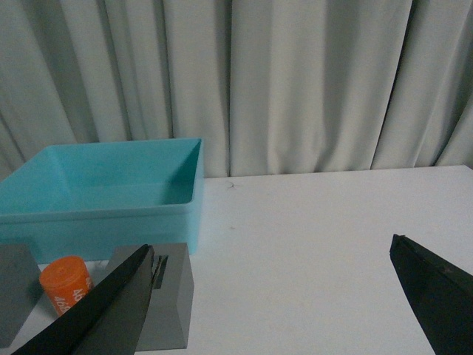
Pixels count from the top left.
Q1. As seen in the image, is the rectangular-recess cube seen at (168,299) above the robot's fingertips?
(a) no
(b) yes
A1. a

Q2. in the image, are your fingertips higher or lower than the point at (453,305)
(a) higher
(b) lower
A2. a

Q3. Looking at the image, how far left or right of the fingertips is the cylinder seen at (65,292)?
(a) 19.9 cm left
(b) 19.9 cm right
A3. a

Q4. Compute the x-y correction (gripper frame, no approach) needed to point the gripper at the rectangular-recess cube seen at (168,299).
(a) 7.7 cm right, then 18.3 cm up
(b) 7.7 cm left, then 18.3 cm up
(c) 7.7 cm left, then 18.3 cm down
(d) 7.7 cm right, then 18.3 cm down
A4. c

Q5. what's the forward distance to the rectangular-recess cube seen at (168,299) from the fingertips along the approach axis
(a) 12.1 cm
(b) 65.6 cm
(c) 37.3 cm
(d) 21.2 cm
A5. a

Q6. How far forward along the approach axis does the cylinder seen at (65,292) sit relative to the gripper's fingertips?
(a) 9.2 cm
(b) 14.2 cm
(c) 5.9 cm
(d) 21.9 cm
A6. b

